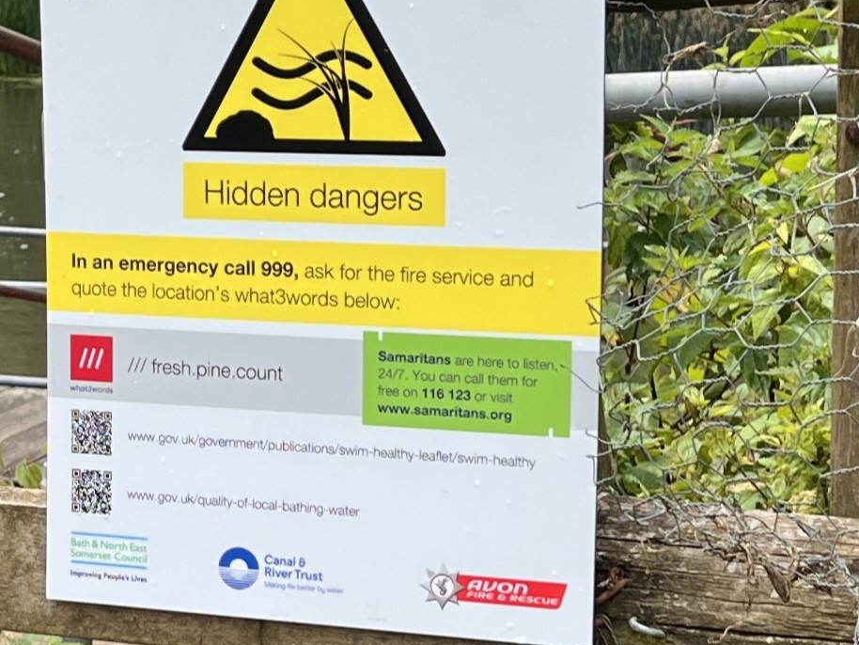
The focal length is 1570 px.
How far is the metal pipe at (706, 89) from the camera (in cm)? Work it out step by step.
Edges: (604, 96), (838, 88)
True size ≈ 31.4 cm
Apparent size = √((838 - 604)² + (96 - 88)²) = 234 px
Distance = focal length · true size / apparent size = 1570 · 31.4 / 234 = 210.7 cm
